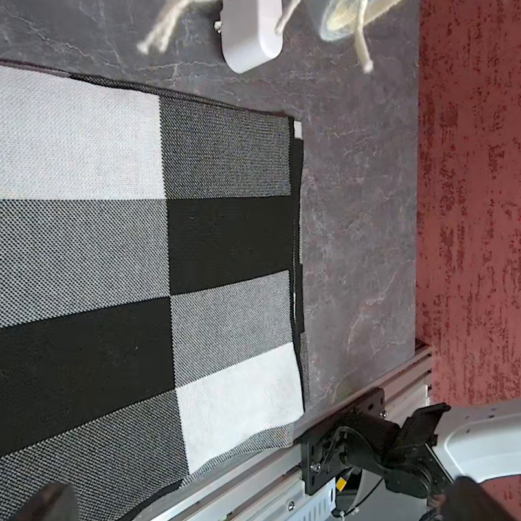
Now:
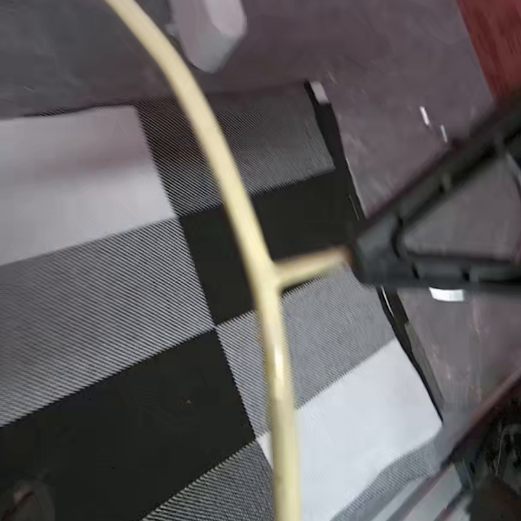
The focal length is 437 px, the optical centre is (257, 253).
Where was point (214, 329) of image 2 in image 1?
[169, 297]
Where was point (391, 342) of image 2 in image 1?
[287, 344]
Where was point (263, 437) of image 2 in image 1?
[180, 388]
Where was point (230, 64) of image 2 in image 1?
[239, 81]
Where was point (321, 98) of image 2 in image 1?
[297, 133]
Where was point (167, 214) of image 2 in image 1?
[159, 194]
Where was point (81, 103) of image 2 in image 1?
[118, 78]
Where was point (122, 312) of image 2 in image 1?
[106, 264]
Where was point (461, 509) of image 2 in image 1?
[295, 477]
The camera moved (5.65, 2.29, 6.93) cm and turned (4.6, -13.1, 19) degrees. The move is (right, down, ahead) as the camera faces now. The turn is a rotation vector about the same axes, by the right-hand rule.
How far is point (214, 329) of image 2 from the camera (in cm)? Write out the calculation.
Same point in image 1: (169, 297)
Lens distortion: small
Without the rotation = (169, 297) rotated by (-4.6, 13.1, -19) degrees = (293, 341)
Parallax in x = 293 - 214 = 79 px
Pixels from centre = 293 - 257 = 36 px
Depth = (focal length * move right - pixels from centre * move ahead) / parallax = (437 * 5.65 - 36 * 6.93) / 79 = (2469.05 - 249.48) / 79 = 2219.57 / 79 = 28.1 cm
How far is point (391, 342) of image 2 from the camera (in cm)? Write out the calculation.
Same point in image 1: (287, 344)
Lens distortion: small, but non-square pixels can throw off triangulation
Depth by eye ≈ 37.7 cm
